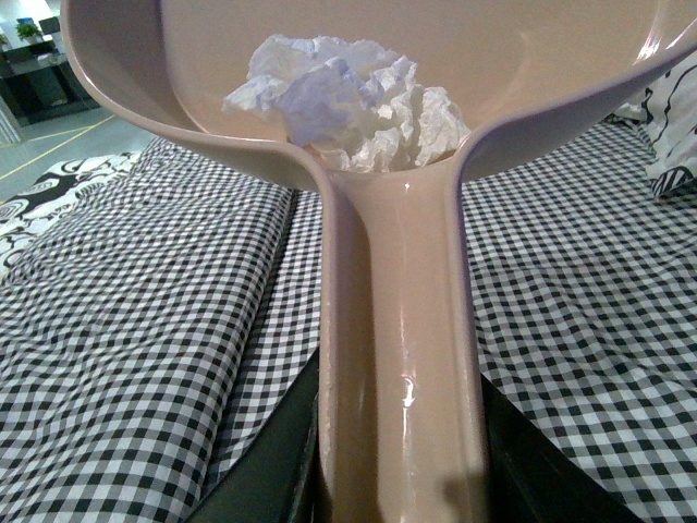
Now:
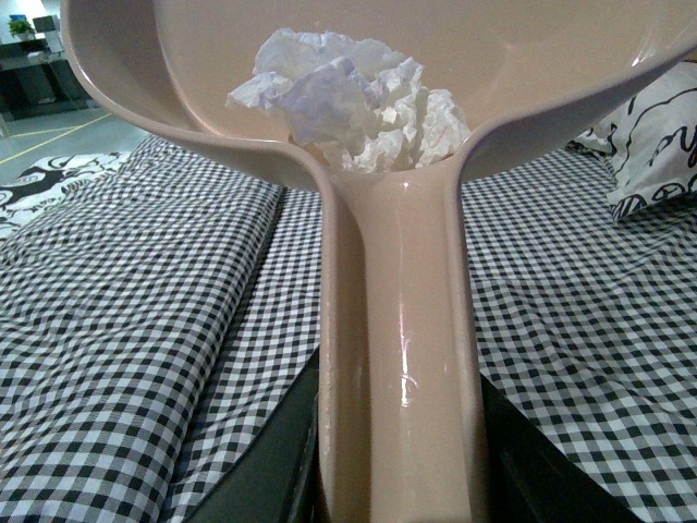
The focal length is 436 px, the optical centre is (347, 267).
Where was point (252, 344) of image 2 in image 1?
[274, 352]
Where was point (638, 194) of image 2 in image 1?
[683, 166]
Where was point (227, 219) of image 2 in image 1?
[240, 218]
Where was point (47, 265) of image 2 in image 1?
[62, 278]
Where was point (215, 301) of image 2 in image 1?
[233, 308]
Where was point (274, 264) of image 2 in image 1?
[293, 262]
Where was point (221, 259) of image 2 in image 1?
[237, 263]
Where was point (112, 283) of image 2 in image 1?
[128, 295]
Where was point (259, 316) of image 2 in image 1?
[280, 320]
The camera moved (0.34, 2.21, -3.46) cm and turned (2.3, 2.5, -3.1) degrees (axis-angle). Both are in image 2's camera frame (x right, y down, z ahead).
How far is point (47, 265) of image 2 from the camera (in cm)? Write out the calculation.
Match in image 1: (62, 278)
Lens distortion: small
Corrected for the turn = (62, 278) rotated by (-2.3, -2.5, 3.1) degrees = (33, 280)
Parallax in y = 280 - 265 = 15 px
Pixels from centre = 280 - 267 = 13 px
Depth = (focal length * move down - pixels from centre * move ahead) / parallax = (436 * 2.21 - 13 * (-3.46)) / 15 = (963.56 - (-44.98)) / 15 = 1008.54 / 15 = 67.2 cm
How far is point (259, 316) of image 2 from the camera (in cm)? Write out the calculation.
Match in image 1: (280, 320)
Lens distortion: small
Corrected for the turn = (280, 320) rotated by (-2.3, -2.5, 3.1) degrees = (257, 334)
Parallax in y = 334 - 316 = 18 px
Pixels from centre = 334 - 267 = 67 px
Depth = (focal length * move down - pixels from centre * move ahead) / parallax = (436 * 2.21 - 67 * (-3.46)) / 18 = (963.56 - (-231.82)) / 18 = 1195.38 / 18 = 66.4 cm
